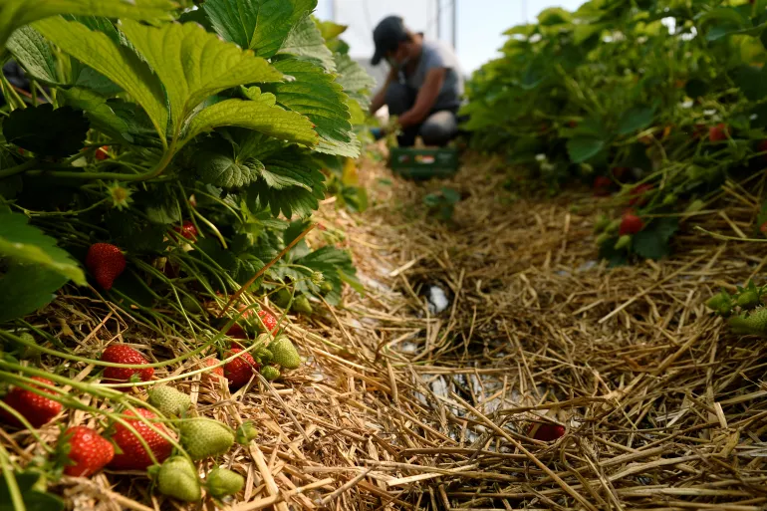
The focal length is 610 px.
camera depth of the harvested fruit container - 2.8 metres
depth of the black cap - 3.4 metres
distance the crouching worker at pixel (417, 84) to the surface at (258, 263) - 2.7 metres
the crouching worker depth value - 3.6 metres
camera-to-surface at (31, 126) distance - 0.9 metres
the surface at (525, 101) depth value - 2.5 metres
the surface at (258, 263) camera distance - 1.1 metres
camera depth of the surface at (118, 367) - 0.8 metres
